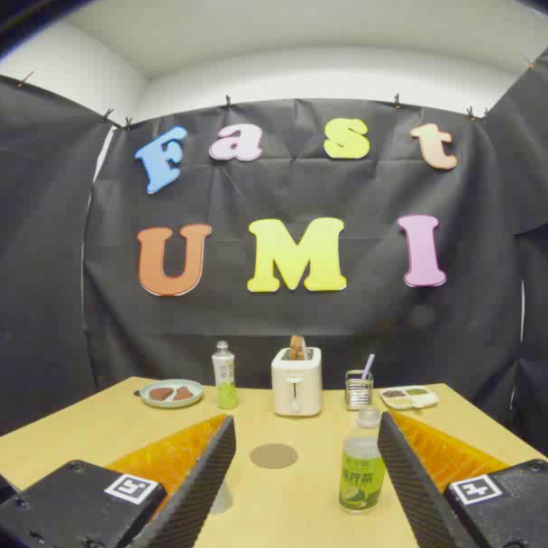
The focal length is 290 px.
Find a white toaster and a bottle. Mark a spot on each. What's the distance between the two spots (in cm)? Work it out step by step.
White toaster: at (297, 385), depth ~ 71.6 cm
Bottle: at (361, 473), depth ~ 31.7 cm
Offset in the image plane ~ 10.4 cm
Depth offset = 71.6 - 31.7 = 39.9 cm
Straight-line distance = sqrt(offset in the image plane**2 + depth offset**2) = sqrt(10.4**2 + 39.9**2) = 41.2 cm
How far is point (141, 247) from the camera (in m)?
1.015
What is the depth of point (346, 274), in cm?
102.1
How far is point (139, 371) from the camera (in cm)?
99.4
